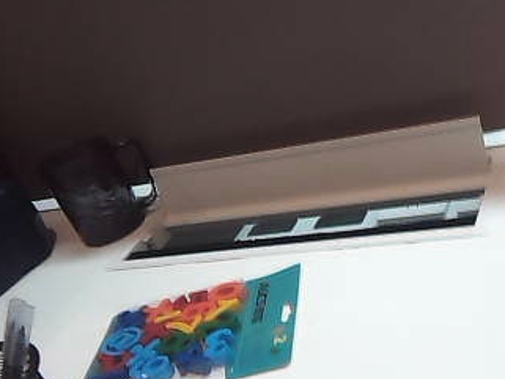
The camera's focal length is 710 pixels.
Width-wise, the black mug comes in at 0.101 m.
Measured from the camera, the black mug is 0.754 m away.
